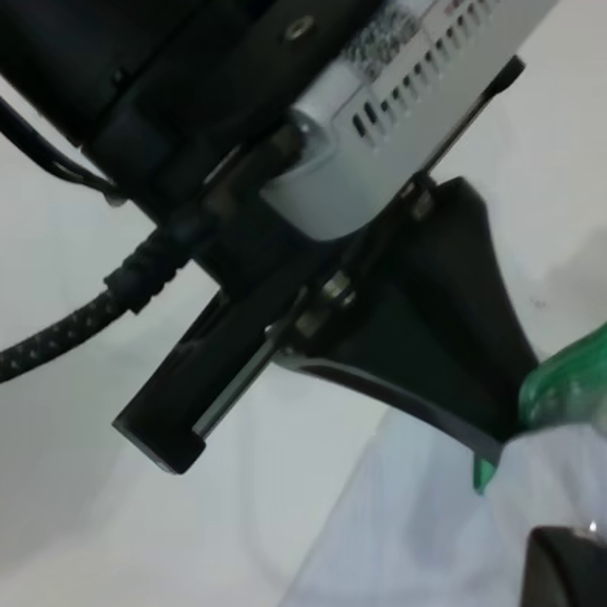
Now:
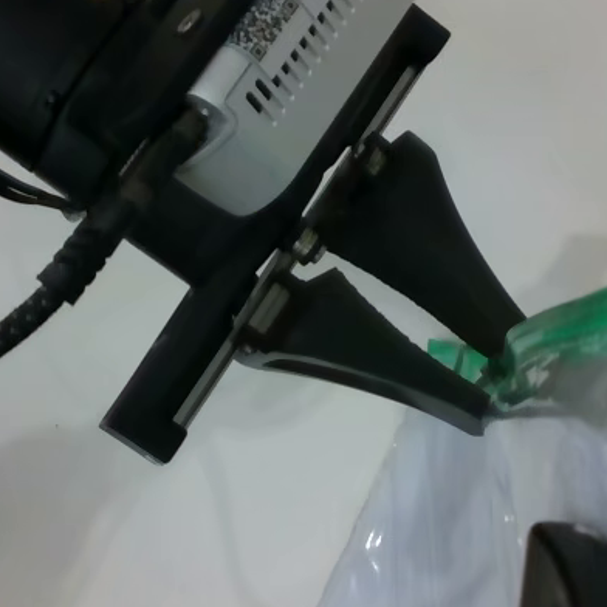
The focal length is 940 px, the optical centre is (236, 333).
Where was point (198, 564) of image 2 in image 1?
[243, 501]
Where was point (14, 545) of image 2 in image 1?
[45, 467]
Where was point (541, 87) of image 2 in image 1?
out of view
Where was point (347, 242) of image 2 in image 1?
moved
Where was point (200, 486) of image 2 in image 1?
[248, 420]
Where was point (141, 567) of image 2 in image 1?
[181, 499]
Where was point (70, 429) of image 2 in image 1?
[108, 350]
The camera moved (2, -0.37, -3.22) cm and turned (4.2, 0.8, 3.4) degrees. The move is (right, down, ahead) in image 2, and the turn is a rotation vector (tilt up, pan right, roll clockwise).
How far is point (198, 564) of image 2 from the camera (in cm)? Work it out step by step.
In image 1: (243, 501)
Lens distortion: small
With the camera's turn undone = (243, 501) rotated by (-4.2, -0.8, -3.4) degrees = (242, 573)
Shift in x = 242 - 198 = 44 px
Pixels from centre = 242 - 236 = 6 px
Depth = (focal length · move right - pixels from centre · move ahead) / shift = (940 · 2 - 6 · (-3.22)) / 44 = (1880 - (-19.32)) / 44 = 1899.32 / 44 = 43.2 cm
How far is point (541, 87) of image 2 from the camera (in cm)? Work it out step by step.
In image 1: out of view, so can't triangulate
Depth by eye ≈ 42.8 cm
